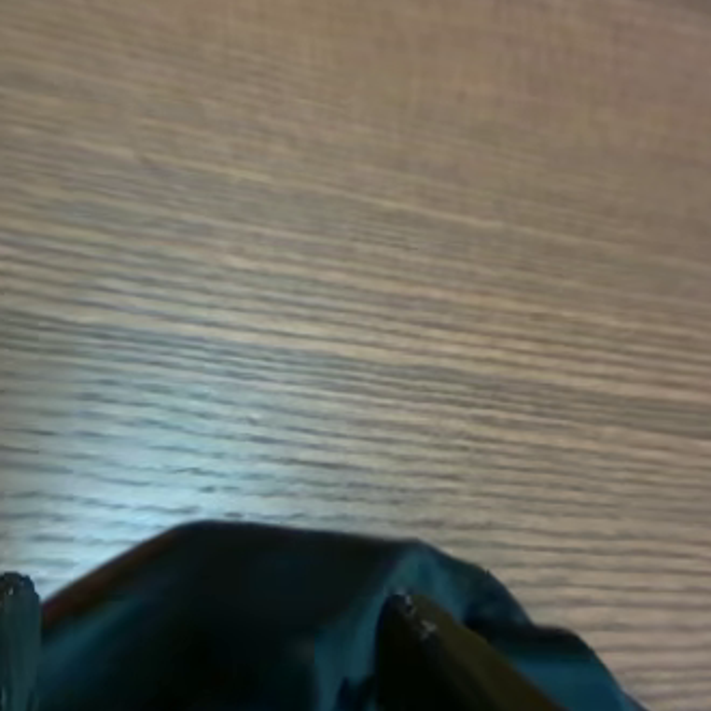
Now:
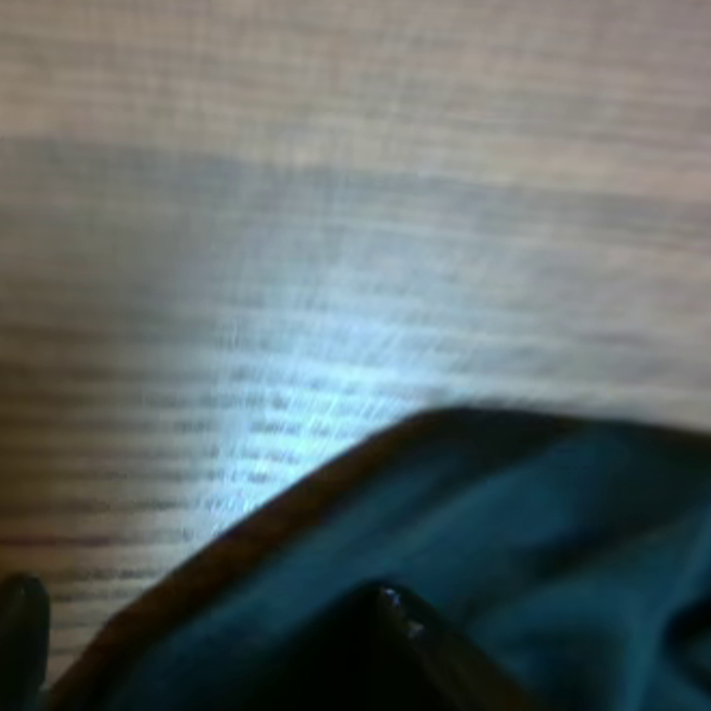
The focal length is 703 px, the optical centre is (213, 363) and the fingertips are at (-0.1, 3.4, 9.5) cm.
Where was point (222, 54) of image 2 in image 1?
[27, 230]
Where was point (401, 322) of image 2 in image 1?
[163, 450]
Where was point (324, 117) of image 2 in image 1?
[107, 282]
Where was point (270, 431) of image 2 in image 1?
[50, 542]
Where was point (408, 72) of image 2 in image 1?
[175, 251]
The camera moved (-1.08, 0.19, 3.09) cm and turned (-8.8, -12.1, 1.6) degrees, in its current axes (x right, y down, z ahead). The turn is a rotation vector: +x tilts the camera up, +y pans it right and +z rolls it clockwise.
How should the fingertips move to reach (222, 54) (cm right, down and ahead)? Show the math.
Same point in image 1: (27, 230)
Lens distortion: small
Corrected for the turn = (27, 230) rotated by (8.8, 12.1, -1.6) degrees = (170, 123)
Disparity in y = 123 - 54 = 69 px
Pixels from centre = 123 - 363 = -240 px
Depth = (focal length · move down - pixels from centre · move ahead) / disparity = (703 · 0.19 - (-240) · 3.09) / 69 = (133.57 - (-741.6)) / 69 = 875.17 / 69 = 12.7 cm
Right of the camera = (x - centre x) · depth / focal length = (222 - 213) · 12.7 / 703 = 0.2 cm
Down from the camera = (y - centre y) · depth / focal length = (54 - 363) · 12.7 / 703 = -5.6 cm
From the fingertips = (right, down, depth) - fingertips = (0.2, -5.6, 12.7) - (-0.1, 3.4, 9.5) = (0.3, -9.0, 3.2) cm
Between the fingers? no
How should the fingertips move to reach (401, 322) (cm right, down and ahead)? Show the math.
Same point in image 1: (163, 450)
Lens distortion: small
Corrected for the turn = (163, 450) rotated by (8.8, 12.1, -1.6) degrees = (313, 341)
Disparity in x = 313 - 401 = -88 px
Pixels from centre = 313 - 213 = 100 px
Depth = (focal length · move right - pixels from centre · move ahead) / disparity = (703 · (-1.08) - 100 · 3.09) / (-88) = (-759.24 - 309) / (-88) = -1068.24 / (-88) = 12.1 cm
Right of the camera = (x - centre x) · depth / focal length = (401 - 213) · 12.1 / 703 = 3.2 cm
Down from the camera = (y - centre y) · depth / focal length = (322 - 363) · 12.1 / 703 = -0.7 cm
From the fingertips = (right, down, depth) - fingertips = (3.2, -0.7, 12.1) - (-0.1, 3.4, 9.5) = (3.3, -4.1, 2.6) cm
Between the fingers? no
